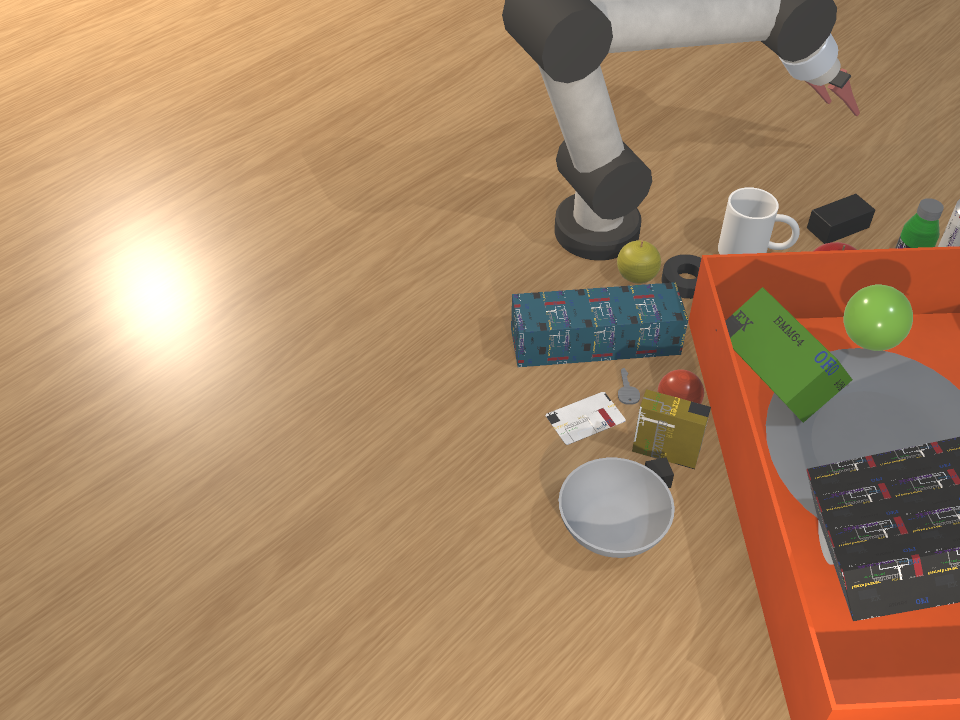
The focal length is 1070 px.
how far between the spot at column 344, row 169 and the box located at column 598, row 324
Report lengths in cm. Round it. Use a full sentence.
Answer:
The vector from the spot at column 344, row 169 to the box located at column 598, row 324 has a length of 54 cm.
What distance is the spot at column 344, row 169 from the camera at, in cm? Round it. Use a full sentence.
Answer:
From where the picture was taken, the spot at column 344, row 169 is about 166 cm away.
Depth reading at the key located at column 628, row 391, in cm? Round it. Use a full sentence.
Answer:
The estimated depth of the key located at column 628, row 391 from the camera is 135 cm.
Estimate, in the real 3D scene, the distance from the spot at column 879, row 631 to the card located at column 585, row 418. Report lengths in cm. Round it. Use a full sentence.
Answer:
A straight line from the spot at column 879, row 631 to the card located at column 585, row 418 would be 41 cm long.
What is the depth value of the mug located at column 751, row 229, in cm? Round it. Use a full sentence.
Answer:
The z-distance from the camera to the mug located at column 751, row 229 is 146 cm.
What distance is the card located at column 585, row 418 from the camera at, in cm? Round it. Use a full sentence.
Answer:
Along the camera's viewing axis, the card located at column 585, row 418 is 132 cm out.
